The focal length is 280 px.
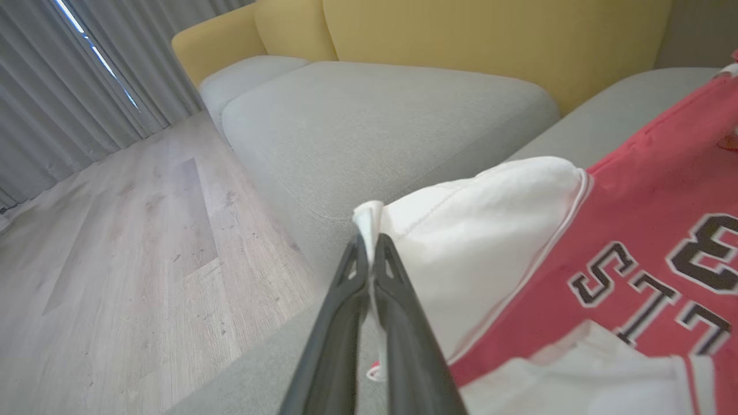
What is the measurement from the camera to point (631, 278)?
0.190m

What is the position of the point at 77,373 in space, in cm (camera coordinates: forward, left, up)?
(77.1, 85.9, -45.1)

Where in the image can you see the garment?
(478, 230)

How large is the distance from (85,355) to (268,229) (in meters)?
0.667

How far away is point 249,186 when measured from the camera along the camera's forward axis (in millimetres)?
1322

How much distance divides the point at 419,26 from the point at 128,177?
220.1cm

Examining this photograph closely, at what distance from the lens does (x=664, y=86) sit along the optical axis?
0.397m

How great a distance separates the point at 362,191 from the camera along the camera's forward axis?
439mm

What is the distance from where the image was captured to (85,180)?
87.21 inches

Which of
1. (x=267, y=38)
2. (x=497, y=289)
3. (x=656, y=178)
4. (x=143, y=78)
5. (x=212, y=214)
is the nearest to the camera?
(x=497, y=289)

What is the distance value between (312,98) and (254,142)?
0.666 feet

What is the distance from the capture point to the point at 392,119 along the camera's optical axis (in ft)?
1.799

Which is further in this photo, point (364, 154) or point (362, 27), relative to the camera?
point (362, 27)

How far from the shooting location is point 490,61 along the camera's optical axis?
0.675 metres

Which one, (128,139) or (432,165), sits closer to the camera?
(432,165)

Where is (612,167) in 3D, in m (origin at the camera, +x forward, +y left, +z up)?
(0.204, -0.180, 0.040)

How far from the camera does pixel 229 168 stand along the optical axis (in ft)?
5.067

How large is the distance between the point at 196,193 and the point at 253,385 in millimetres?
1450
